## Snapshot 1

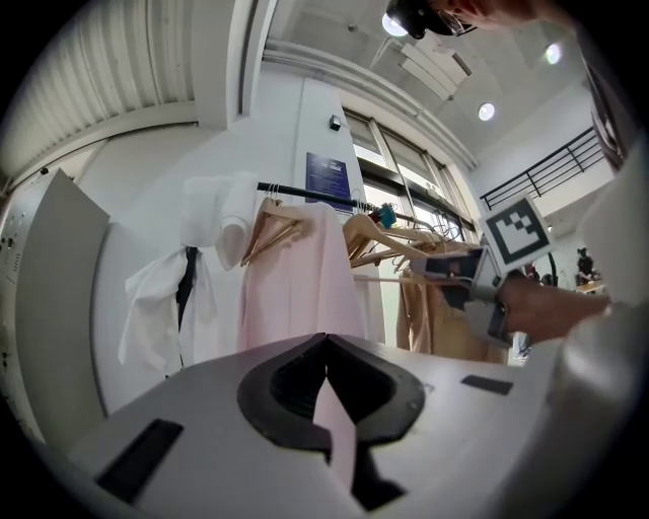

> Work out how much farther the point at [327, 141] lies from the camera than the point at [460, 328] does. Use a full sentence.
Taking the point at [460, 328] as the reference, the point at [327, 141] is farther away by 60.8 centimeters.
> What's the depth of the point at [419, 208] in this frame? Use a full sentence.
Looking through the camera, the point at [419, 208] is about 177.4 centimeters away.
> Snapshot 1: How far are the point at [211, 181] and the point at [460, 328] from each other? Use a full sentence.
The direct distance between the point at [211, 181] and the point at [460, 328] works out to 95.3 centimeters.
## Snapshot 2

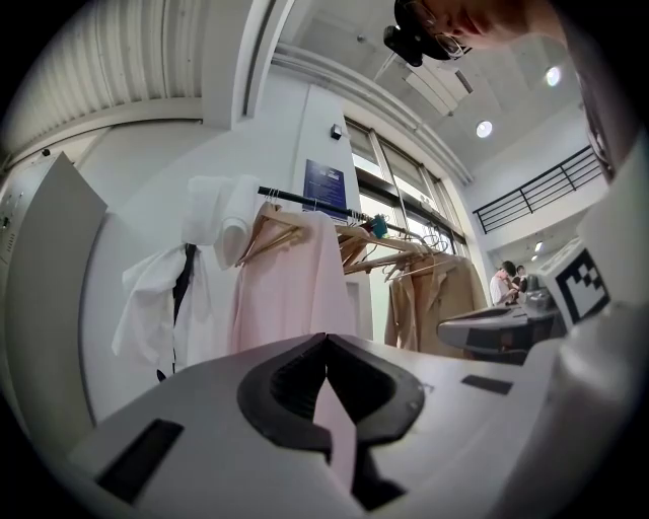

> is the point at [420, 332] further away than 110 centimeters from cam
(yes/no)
No.
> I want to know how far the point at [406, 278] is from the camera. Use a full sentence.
Seen from the camera, the point at [406, 278] lies at a depth of 70.8 centimeters.
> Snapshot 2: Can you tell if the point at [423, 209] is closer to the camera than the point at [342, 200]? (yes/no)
No.
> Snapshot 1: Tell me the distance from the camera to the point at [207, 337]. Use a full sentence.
The point at [207, 337] is at a depth of 24.3 centimeters.
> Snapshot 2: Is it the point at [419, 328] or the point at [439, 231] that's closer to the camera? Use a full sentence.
In the comparison between the point at [419, 328] and the point at [439, 231], the closer to the camera is the point at [419, 328].
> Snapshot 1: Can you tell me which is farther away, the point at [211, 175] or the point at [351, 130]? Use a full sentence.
Depth comparison of the point at [211, 175] and the point at [351, 130]: the farther is the point at [351, 130].
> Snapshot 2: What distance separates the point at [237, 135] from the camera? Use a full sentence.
The point at [237, 135] has a depth from the camera of 84.3 centimeters.
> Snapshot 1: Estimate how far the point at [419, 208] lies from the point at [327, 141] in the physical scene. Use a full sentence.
A straight line from the point at [327, 141] to the point at [419, 208] would be 144.4 centimeters long.
